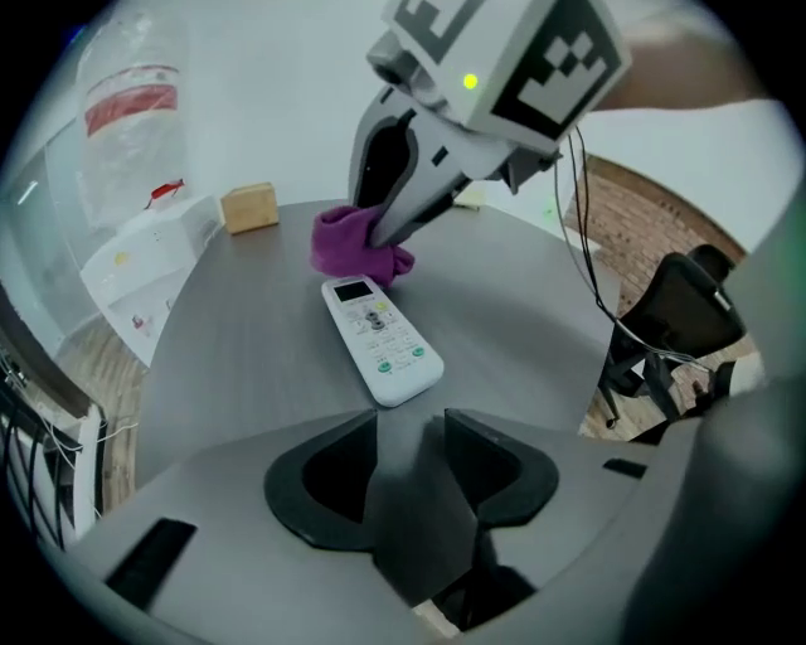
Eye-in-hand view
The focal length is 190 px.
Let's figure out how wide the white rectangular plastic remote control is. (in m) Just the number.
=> 0.05
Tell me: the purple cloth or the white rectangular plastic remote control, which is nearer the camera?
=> white rectangular plastic remote control
